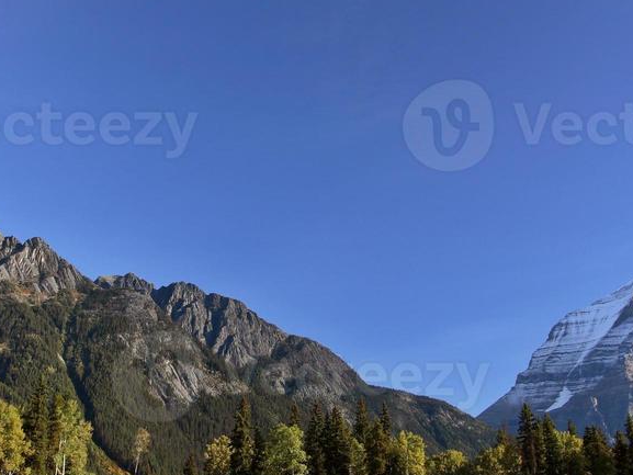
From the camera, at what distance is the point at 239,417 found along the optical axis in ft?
259

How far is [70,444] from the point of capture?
244 feet

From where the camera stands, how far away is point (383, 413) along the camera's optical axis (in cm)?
8227

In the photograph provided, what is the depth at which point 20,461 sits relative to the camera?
68095 millimetres

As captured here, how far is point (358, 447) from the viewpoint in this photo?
7710 centimetres

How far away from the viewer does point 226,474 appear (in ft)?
267

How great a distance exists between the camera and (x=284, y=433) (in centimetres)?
7317

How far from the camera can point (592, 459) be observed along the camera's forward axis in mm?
73267

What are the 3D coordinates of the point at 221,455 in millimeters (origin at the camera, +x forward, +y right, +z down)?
(81627, -11272, 23974)

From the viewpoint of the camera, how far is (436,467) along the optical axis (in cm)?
8025
